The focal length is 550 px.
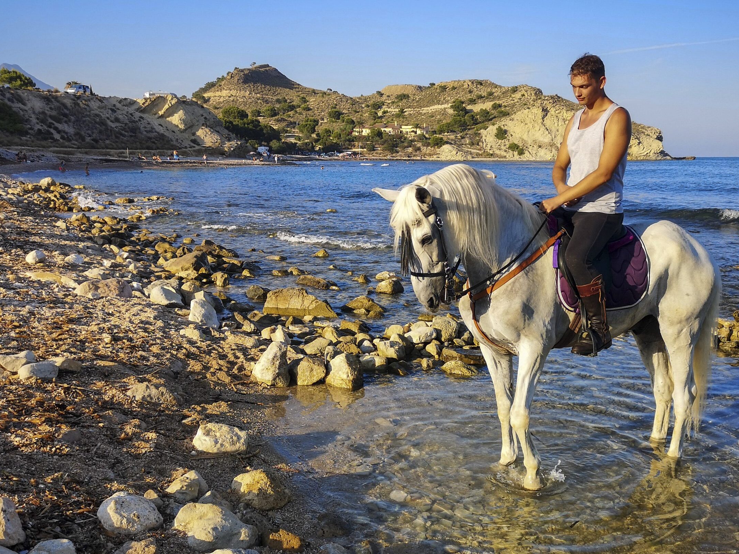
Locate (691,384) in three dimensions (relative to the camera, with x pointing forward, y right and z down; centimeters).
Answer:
(511, 300, 101)

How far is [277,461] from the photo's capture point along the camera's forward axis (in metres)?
5.00

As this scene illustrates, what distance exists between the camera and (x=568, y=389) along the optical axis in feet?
23.1

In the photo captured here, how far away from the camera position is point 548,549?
159 inches

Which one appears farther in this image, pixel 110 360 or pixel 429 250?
pixel 110 360

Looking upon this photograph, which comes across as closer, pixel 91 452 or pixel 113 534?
pixel 113 534

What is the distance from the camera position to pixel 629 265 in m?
4.59

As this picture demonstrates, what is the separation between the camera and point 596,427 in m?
6.02

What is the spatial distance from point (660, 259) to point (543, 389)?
2.82 m

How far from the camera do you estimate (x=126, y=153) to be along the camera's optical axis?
7651 centimetres

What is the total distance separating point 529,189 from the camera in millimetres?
45867

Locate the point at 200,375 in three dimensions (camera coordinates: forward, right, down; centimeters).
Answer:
(662, -200, 117)

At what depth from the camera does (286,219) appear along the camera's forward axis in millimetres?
27191

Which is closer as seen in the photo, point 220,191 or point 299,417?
point 299,417

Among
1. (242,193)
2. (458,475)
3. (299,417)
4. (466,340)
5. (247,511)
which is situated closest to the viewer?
(247,511)

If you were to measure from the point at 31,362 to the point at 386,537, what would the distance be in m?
3.68

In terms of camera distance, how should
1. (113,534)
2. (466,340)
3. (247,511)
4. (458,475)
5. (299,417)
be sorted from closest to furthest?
(113,534), (247,511), (458,475), (299,417), (466,340)

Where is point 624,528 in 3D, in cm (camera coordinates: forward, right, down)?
(430, 200, 197)

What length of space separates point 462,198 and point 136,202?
3132 cm

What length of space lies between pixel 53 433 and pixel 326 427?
8.21 feet

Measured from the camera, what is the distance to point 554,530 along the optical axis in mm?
4273

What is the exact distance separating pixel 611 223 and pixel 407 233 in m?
1.80

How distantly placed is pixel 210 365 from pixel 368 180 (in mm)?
55706
